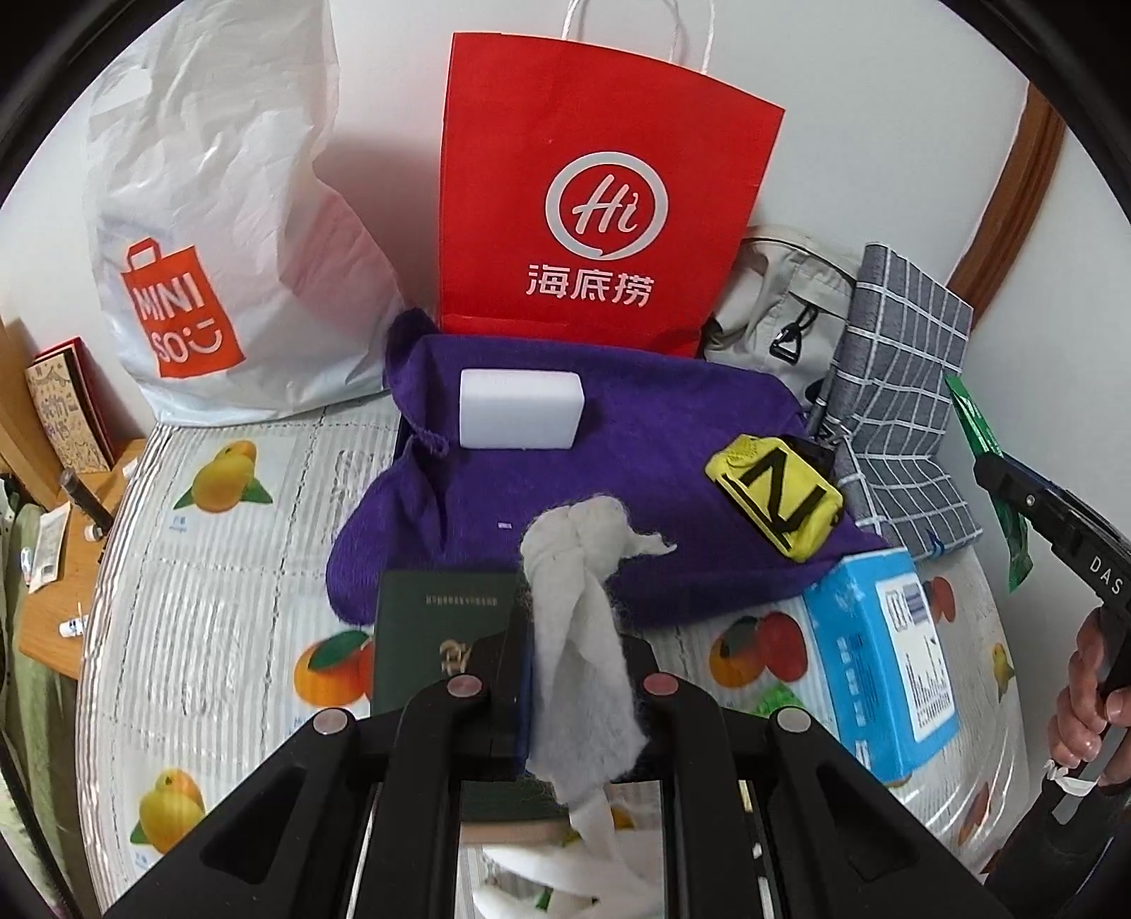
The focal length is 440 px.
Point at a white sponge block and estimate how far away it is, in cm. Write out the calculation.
Position in the image: (508, 410)
Opposite edges: (459, 408), (582, 408)
Size in the image = 582 − 459 = 123 px
True size ≈ 7.9 cm
Distance from the camera = focal length × true size ÷ size in the image = 440 × 7.9 ÷ 123 = 28.3 cm
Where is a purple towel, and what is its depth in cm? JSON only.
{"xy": [657, 416], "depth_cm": 35.5}
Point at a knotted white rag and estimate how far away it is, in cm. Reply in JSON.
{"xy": [587, 732], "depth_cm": 7.3}
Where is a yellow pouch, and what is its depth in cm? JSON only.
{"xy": [791, 502], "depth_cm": 29.9}
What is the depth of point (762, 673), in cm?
24.4
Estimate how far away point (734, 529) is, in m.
0.299
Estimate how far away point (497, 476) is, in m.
0.291
